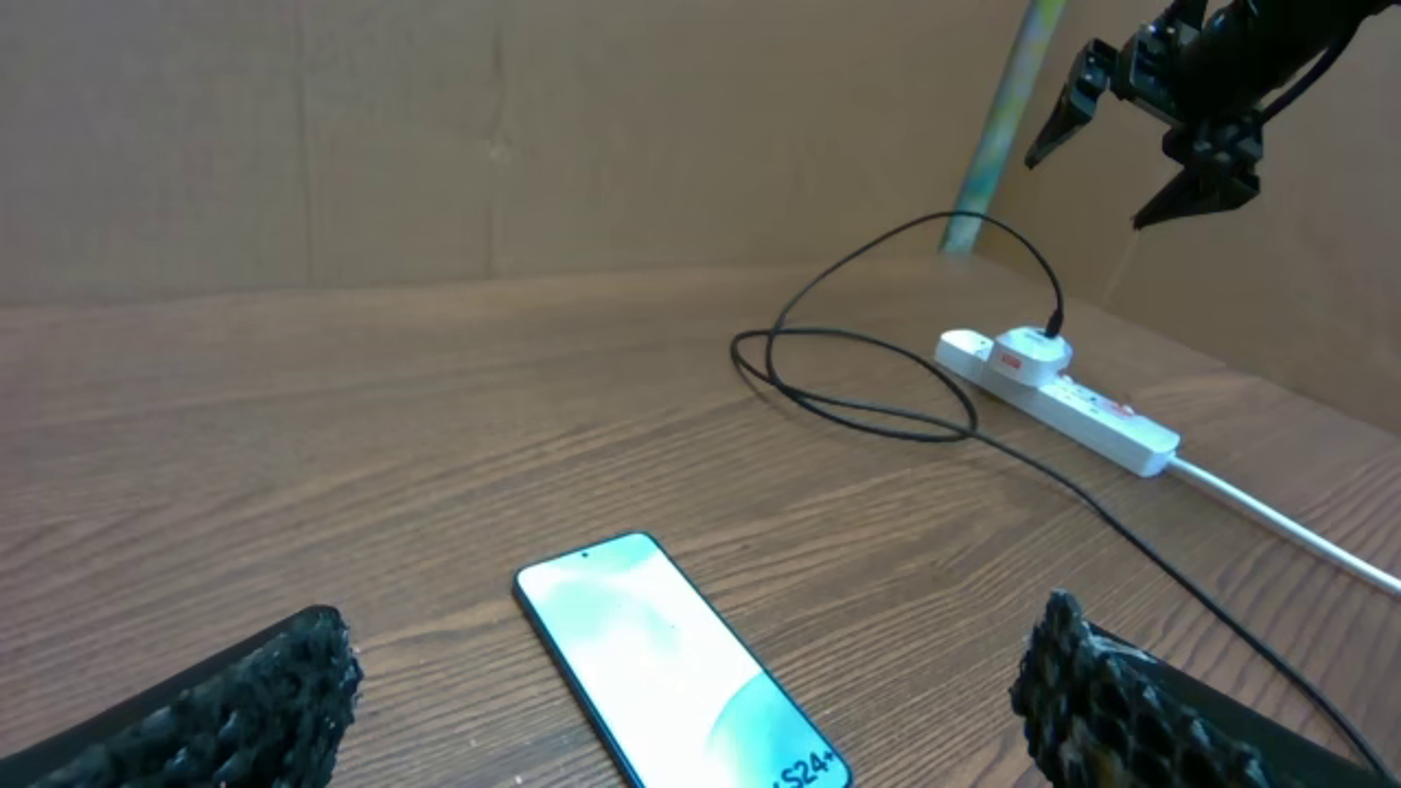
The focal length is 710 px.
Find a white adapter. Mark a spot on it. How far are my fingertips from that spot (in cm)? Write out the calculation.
Where the fingertips would meet: pixel (694, 647), depth ≈ 9.5 cm
White adapter: pixel (1014, 364), depth ≈ 58.4 cm
Forward = object depth − fingertip depth = 58.4 − 9.5 = 48.9 cm
Right of the fingertips ≈ 25.8 cm
Down from the fingertips ≈ -6.0 cm
Distance = √(forward² + right² + down²) = √(48.9² + 25.8² + (-6.0)²) = 55.6 cm
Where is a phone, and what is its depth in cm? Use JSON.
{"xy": [697, 719], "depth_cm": 28.0}
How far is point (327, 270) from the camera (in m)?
0.570
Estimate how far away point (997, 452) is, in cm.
53.1
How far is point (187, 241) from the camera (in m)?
0.508
